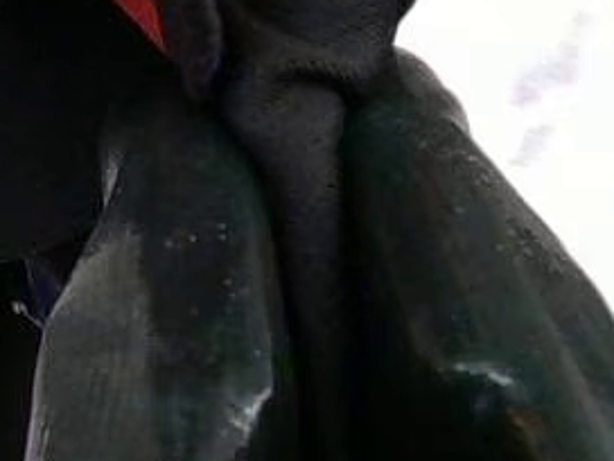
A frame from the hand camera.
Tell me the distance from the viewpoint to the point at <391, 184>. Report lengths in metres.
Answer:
It's 0.066 metres away.
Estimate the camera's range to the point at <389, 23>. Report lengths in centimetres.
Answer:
Depth: 7.4 centimetres.
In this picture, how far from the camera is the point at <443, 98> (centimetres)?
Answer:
About 7.7 centimetres from the camera.
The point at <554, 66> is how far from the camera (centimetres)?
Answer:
I'd say 108.8 centimetres.
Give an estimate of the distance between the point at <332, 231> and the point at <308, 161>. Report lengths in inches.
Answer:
0.2 inches
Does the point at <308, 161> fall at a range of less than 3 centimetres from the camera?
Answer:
No
